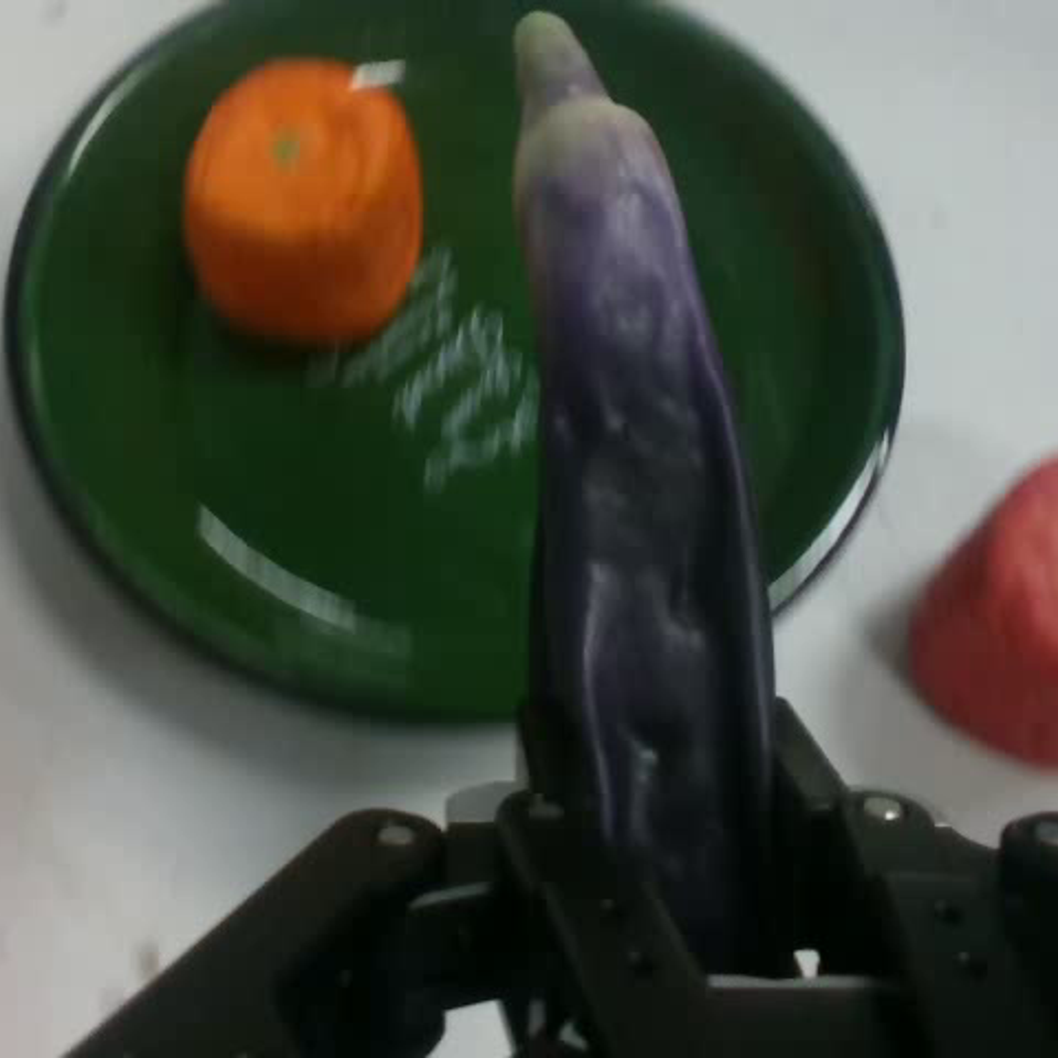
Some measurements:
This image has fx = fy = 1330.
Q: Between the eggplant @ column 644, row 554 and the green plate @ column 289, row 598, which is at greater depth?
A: The green plate
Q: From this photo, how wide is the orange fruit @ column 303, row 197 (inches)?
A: 2.5 in
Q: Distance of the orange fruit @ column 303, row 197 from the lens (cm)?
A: 32.5 cm
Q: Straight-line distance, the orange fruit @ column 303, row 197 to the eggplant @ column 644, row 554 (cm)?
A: 19.1 cm
